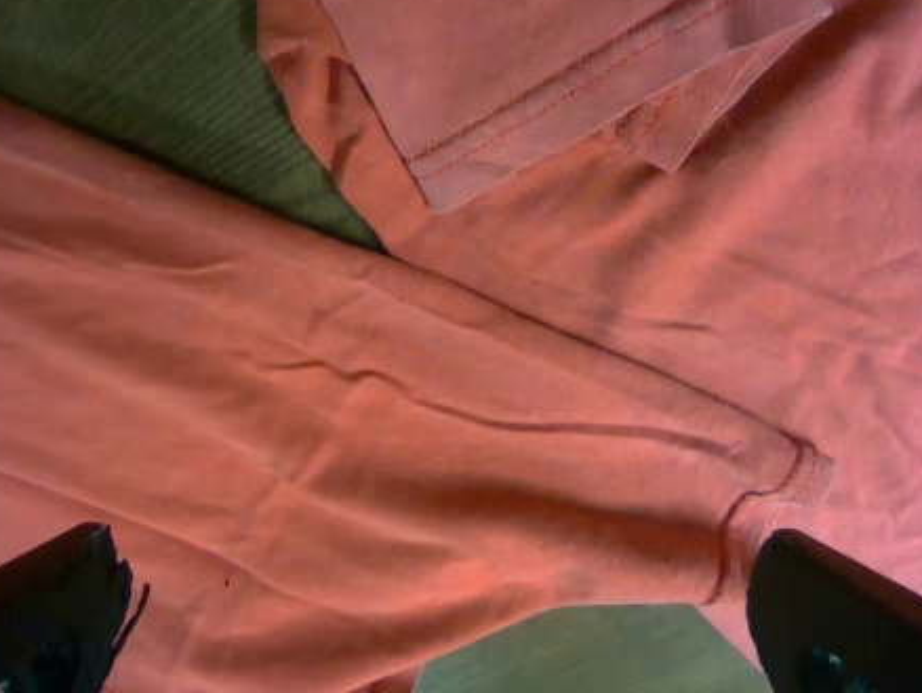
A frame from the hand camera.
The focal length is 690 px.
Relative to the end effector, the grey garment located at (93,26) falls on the left.
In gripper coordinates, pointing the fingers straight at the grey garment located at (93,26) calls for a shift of 9.4 centimetres left and 6.5 centimetres up.
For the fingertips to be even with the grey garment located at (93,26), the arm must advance 12.8 centimetres.
